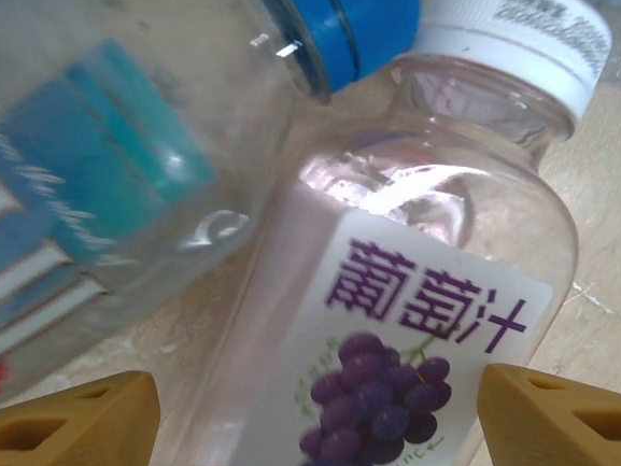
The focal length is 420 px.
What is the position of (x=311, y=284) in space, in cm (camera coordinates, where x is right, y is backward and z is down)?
(0.0, -7.8, 1.0)

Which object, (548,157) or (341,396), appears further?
(548,157)

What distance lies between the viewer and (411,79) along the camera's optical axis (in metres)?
0.091

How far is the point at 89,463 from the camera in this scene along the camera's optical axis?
0.224 feet

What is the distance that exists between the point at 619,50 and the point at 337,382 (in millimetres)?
113

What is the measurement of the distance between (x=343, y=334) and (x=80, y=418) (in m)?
0.048

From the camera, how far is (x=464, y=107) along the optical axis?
0.277 feet

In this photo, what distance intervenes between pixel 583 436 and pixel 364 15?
0.249 ft

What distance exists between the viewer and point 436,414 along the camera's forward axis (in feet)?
0.287

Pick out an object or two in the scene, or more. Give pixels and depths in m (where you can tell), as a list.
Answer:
- grape bottle [423, 301]: 0.080 m
- blue-capped bottle [100, 193]

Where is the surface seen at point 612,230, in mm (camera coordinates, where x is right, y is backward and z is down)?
(94, -129, -1)

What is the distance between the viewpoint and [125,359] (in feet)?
0.401

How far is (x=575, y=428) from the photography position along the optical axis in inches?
2.49

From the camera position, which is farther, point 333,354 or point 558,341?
point 558,341

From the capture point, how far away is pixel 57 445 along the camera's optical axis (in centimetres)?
6.3

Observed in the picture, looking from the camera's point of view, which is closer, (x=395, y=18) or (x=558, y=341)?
(x=395, y=18)

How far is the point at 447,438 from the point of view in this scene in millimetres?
90
